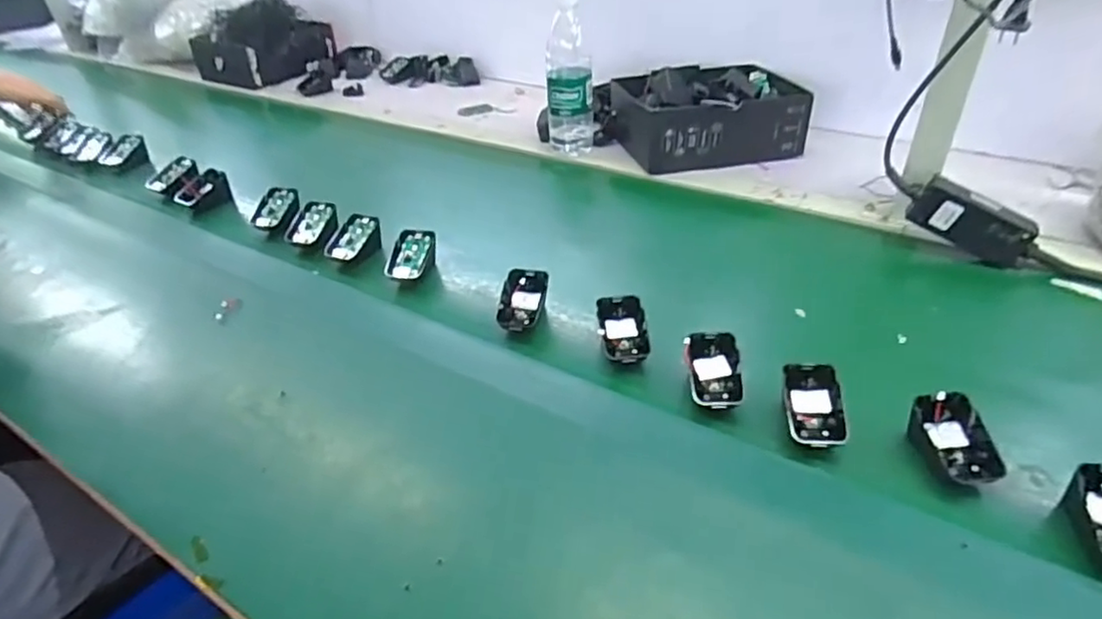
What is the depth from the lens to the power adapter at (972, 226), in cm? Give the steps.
Edge pixels: (913, 199), (1026, 255)
Real size across the line of sight ≈ 13.5 cm
Apparent size = √((1026 − 913)² + (255 − 199)²) = 126 px
Focal length ≈ 630 px
Distance = focal length × real size ÷ apparent size = 630 × 13.5 ÷ 126 = 67.5 cm
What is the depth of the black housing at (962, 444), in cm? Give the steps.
Edge pixels: (926, 394), (974, 485)
Real size across the line of sight ≈ 7.7 cm
Apparent size = √((974 − 926)² + (485 − 394)²) = 103 px
Distance = focal length × real size ÷ apparent size = 630 × 7.7 ÷ 103 = 47.1 cm
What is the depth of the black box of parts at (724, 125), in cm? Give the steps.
Edge pixels: (608, 127), (813, 105)
Real size across the line of sight ≈ 30.4 cm
Apparent size = √((813 − 608)² + (127 − 105)²) = 206 px
Distance = focal length × real size ÷ apparent size = 630 × 30.4 ÷ 206 = 93.0 cm
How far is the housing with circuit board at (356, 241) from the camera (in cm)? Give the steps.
Edge pixels: (325, 247), (381, 247)
Real size across the line of sight ≈ 6.7 cm
Apparent size = 381 − 325 = 56 px
Distance = focal length × real size ÷ apparent size = 630 × 6.7 ÷ 56 = 75.4 cm
